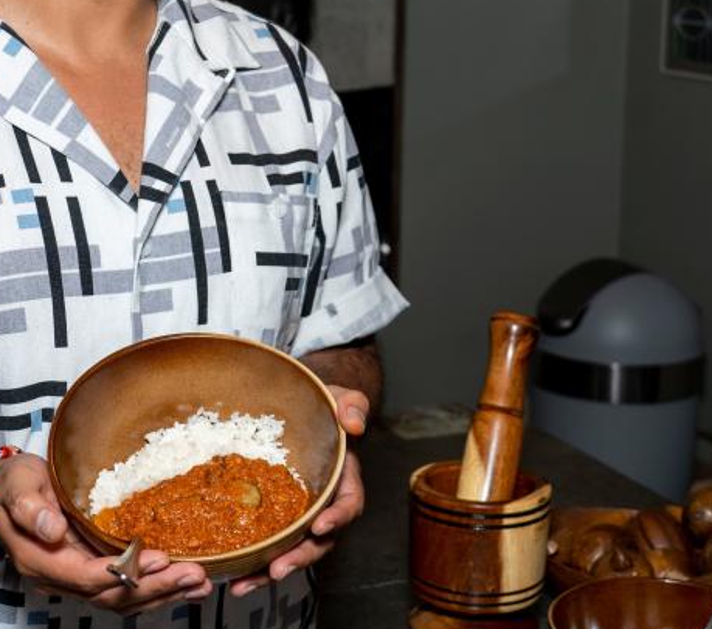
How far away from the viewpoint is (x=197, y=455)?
4.06 ft

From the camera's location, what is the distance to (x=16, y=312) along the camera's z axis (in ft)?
4.10

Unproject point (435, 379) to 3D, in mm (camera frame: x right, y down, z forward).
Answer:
(204, 168, 3856)

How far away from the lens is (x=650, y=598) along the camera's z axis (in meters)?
1.48

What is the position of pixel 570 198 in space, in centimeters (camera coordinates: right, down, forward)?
(57, -31, 396)

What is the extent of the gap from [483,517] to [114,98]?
537 mm

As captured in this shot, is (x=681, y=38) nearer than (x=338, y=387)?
No

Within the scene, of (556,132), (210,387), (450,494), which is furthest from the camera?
(556,132)

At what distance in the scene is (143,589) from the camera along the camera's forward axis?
1074mm

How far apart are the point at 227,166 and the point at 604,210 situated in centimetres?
274

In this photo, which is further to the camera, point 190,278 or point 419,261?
point 419,261

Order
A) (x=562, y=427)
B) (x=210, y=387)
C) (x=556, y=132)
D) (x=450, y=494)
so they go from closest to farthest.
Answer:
(x=210, y=387) < (x=450, y=494) < (x=562, y=427) < (x=556, y=132)

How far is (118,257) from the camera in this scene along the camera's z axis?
129cm

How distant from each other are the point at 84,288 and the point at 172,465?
18 centimetres

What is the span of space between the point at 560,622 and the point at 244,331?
1.35 ft

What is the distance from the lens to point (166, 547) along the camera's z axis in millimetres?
1128

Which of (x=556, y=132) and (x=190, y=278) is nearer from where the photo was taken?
(x=190, y=278)

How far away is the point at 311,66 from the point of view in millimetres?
1562

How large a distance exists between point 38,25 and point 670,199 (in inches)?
106

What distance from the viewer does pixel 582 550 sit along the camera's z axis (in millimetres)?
1645

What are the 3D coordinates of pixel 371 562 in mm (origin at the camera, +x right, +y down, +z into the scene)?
(19, 304, 1837)

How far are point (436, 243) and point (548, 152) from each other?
0.40 metres

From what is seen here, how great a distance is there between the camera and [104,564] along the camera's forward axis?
41.7 inches
